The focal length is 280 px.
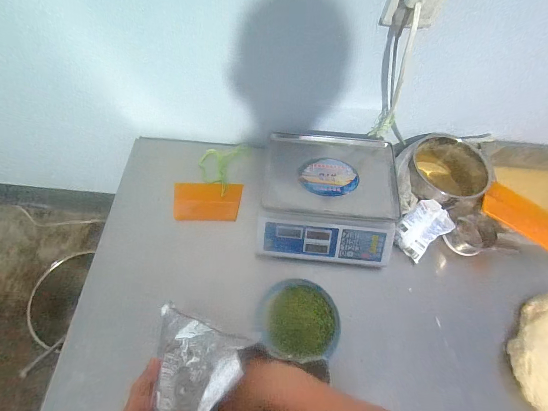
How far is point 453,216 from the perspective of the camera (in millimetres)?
725

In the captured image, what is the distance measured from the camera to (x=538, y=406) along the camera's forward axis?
23.46 inches

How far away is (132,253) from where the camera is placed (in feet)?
2.42

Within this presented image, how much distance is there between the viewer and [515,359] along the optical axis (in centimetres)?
63.5

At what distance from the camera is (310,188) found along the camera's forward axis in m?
0.70

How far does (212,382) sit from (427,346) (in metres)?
0.58

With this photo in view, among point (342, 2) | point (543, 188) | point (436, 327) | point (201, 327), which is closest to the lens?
point (201, 327)

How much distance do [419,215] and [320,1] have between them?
0.54 meters

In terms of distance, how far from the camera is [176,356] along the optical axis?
413mm

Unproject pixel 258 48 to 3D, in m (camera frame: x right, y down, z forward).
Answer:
(-0.035, -0.362, 0.646)

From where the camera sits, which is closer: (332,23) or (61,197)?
(332,23)

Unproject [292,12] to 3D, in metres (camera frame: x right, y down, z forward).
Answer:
(0.038, -0.397, 0.574)

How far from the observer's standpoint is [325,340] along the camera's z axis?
632 mm

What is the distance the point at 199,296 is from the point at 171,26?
26.44 inches

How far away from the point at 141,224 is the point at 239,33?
537mm

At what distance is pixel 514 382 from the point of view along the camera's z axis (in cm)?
62.7

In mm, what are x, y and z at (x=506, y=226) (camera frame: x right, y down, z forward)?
(592, 54, 712)

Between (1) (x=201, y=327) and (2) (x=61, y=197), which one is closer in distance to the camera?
(1) (x=201, y=327)

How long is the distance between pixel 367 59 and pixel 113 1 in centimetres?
53.6

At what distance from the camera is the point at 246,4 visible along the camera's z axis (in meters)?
0.58

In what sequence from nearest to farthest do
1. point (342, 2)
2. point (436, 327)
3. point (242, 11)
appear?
point (342, 2) < point (242, 11) < point (436, 327)

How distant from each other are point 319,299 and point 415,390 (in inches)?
11.63

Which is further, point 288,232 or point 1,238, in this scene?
point 1,238
